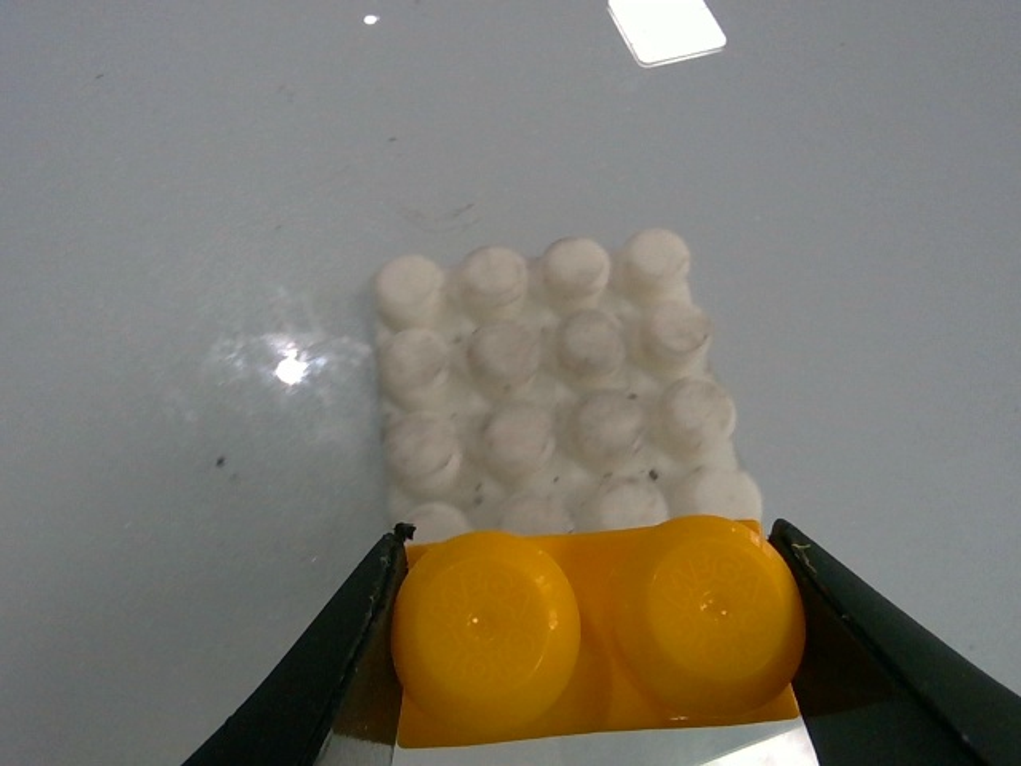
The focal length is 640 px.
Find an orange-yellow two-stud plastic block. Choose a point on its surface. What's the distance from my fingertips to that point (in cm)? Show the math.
Where the fingertips would meet: pixel (566, 526), depth ≈ 10.2 cm
Orange-yellow two-stud plastic block: pixel (667, 626), depth ≈ 8.4 cm
Forward = object depth − fingertip depth = 8.4 − 10.2 = -1.8 cm
Right of the fingertips ≈ 1.2 cm
Down from the fingertips ≈ 1.0 cm
Straight-line distance = √(forward² + right² + down²) = √((-1.8)² + 1.2² + 1.0²) = 2.4 cm
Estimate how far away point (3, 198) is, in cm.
27.9
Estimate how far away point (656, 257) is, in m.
0.24
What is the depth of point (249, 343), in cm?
25.4
